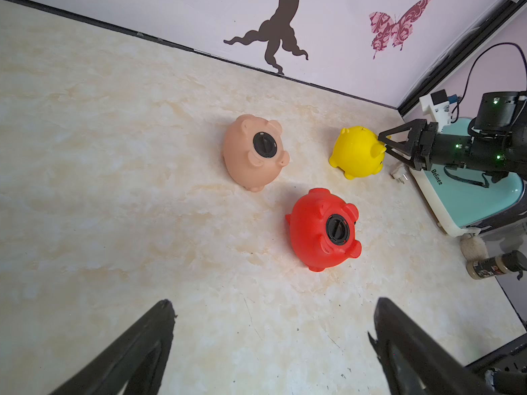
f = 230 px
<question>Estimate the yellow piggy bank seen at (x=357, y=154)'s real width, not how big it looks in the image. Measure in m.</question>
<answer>Approximately 0.107 m.</answer>
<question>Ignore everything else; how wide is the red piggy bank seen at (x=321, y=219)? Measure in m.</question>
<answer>Approximately 0.114 m.</answer>
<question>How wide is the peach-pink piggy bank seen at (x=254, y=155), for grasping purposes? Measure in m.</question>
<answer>Approximately 0.108 m.</answer>
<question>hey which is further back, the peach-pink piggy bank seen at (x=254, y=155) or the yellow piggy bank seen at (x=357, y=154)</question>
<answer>The yellow piggy bank.</answer>
